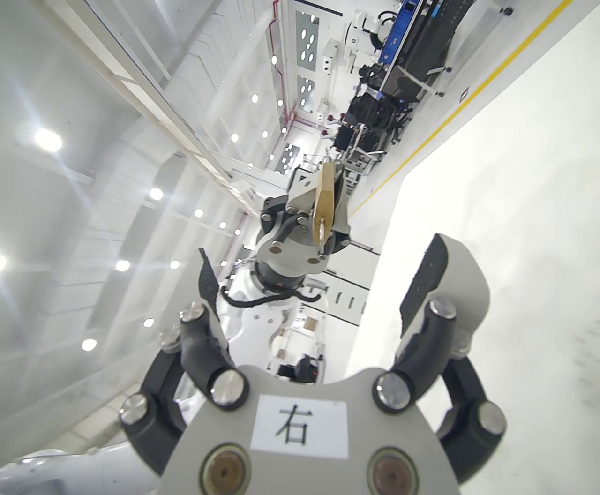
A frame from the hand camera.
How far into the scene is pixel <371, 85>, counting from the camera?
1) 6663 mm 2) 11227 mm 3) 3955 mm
3
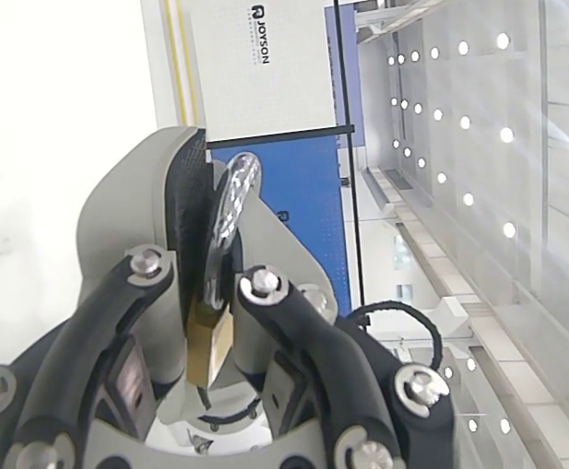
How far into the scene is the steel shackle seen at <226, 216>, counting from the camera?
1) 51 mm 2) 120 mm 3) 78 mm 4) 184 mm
2
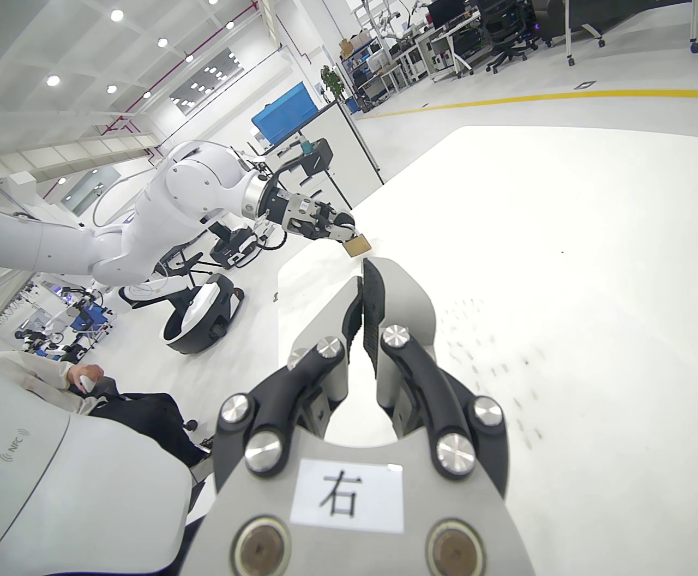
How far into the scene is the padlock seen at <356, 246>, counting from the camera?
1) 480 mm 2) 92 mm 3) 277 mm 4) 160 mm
1
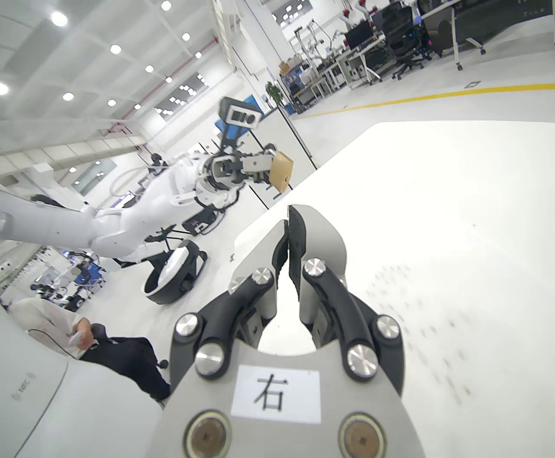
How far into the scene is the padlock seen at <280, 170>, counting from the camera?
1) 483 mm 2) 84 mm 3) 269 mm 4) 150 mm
3
